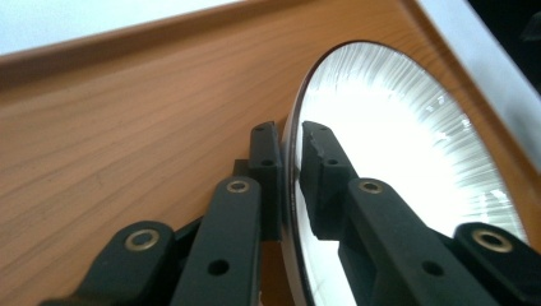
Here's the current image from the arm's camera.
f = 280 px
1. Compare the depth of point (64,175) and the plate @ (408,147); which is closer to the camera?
Point (64,175).
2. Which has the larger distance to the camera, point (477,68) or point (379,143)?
Point (477,68).
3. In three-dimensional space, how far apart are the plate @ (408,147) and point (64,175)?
18.3 cm.
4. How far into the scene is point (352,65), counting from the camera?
16.4 cm.
